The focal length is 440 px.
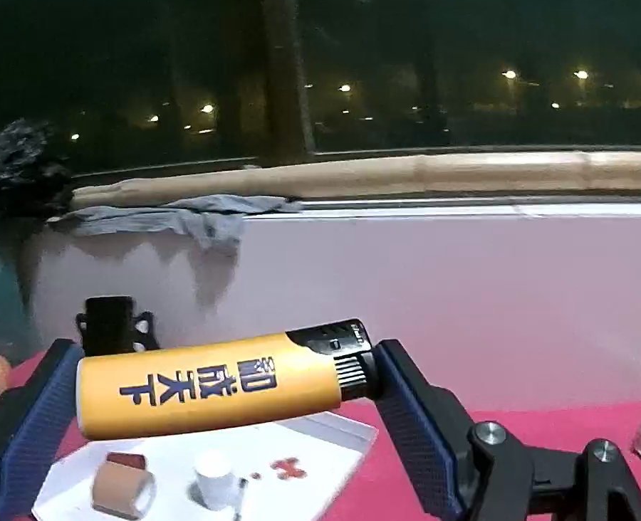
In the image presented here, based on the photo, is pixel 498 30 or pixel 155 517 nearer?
pixel 155 517

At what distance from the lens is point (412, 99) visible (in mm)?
625

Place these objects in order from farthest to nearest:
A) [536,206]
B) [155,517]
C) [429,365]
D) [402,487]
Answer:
1. [429,365]
2. [536,206]
3. [402,487]
4. [155,517]

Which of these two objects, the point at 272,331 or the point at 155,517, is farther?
the point at 272,331

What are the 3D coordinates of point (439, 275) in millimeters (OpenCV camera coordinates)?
(138, 19, 494)

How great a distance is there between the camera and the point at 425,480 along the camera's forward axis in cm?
8.2

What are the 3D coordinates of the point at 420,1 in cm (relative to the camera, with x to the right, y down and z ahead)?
(17.4, -38.8, 58.1)

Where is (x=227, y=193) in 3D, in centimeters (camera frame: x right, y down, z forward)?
(-12.1, -8.8, 55.9)

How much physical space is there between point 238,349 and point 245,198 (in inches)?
17.92

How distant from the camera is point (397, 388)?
0.102 meters

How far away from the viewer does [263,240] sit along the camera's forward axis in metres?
0.537

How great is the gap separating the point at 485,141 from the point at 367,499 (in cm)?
50.5

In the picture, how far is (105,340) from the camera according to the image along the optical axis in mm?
539

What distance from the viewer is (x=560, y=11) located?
534 millimetres

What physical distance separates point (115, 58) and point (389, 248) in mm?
579

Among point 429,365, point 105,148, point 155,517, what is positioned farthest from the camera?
point 105,148

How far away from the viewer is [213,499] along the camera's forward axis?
37.7 cm

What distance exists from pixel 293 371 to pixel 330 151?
0.545 m

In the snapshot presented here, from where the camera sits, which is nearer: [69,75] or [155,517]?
[155,517]

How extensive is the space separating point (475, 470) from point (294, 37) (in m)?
0.600

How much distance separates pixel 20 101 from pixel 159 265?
1.871ft

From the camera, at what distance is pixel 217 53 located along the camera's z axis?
1.990 ft

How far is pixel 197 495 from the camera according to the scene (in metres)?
0.404
